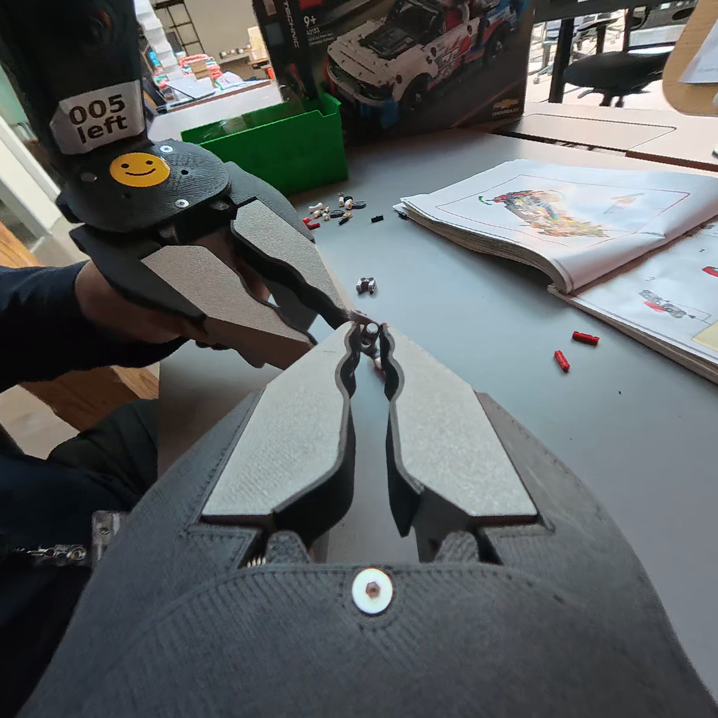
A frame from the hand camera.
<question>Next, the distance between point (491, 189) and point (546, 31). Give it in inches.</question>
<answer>Straight line: 210.1 inches.</answer>
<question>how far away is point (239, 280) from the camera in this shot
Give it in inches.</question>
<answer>It's 6.1 inches away.</answer>
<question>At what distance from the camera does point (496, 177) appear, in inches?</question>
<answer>Its depth is about 17.1 inches.</answer>
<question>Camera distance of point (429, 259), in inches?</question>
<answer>Around 13.3 inches.</answer>
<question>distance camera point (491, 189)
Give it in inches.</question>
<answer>It's 16.1 inches away.</answer>
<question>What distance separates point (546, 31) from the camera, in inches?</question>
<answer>150.0 inches or so.</answer>
